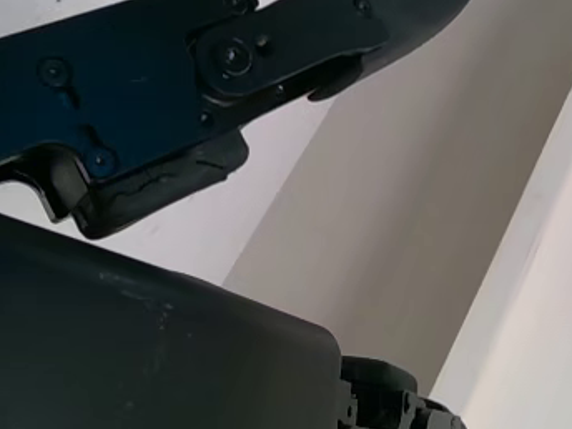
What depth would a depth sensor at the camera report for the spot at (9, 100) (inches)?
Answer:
about 3.0 inches
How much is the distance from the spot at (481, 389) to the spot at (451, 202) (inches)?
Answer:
about 7.4 inches
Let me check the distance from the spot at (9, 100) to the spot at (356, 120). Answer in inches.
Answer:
about 25.4 inches
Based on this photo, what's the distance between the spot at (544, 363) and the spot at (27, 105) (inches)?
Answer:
about 26.2 inches
